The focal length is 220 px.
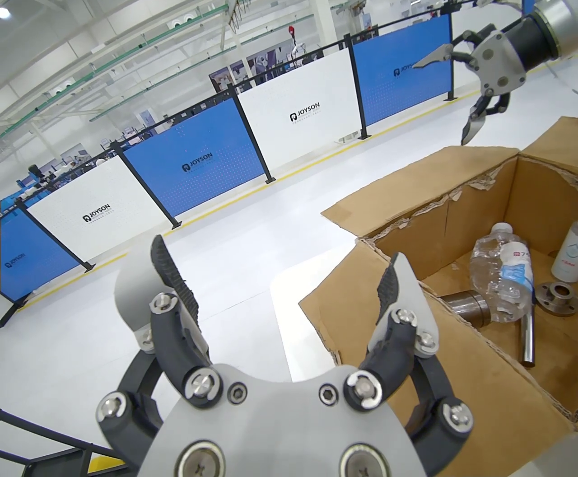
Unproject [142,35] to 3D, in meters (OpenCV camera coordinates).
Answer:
(-4.347, -6.501, 6.168)

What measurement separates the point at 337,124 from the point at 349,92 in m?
0.372

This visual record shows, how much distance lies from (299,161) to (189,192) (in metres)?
1.513

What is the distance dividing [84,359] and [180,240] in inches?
53.85

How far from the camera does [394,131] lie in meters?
2.679

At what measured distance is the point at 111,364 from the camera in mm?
1448

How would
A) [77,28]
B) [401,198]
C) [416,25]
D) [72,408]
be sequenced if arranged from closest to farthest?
[401,198], [72,408], [416,25], [77,28]

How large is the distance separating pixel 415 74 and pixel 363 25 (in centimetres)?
1099.5

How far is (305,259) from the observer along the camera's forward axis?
1.516m

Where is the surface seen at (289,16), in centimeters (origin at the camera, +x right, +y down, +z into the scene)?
(29.1, -778.5, 692.7)

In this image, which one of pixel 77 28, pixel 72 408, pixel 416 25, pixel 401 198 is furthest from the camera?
pixel 77 28

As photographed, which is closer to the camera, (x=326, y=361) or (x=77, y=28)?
(x=326, y=361)

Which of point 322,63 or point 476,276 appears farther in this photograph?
point 322,63

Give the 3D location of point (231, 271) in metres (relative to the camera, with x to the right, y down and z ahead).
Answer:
(-0.394, 0.223, 1.722)

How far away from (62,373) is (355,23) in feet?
49.147

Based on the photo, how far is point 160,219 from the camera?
9.406ft

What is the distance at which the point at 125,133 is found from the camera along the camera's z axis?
7688 mm

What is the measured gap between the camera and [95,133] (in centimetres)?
728.9

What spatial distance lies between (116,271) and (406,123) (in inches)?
161.60

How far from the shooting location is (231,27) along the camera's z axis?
6.512 meters

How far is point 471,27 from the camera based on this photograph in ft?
7.942

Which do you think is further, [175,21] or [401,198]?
[175,21]

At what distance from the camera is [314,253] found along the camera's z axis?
1531 millimetres
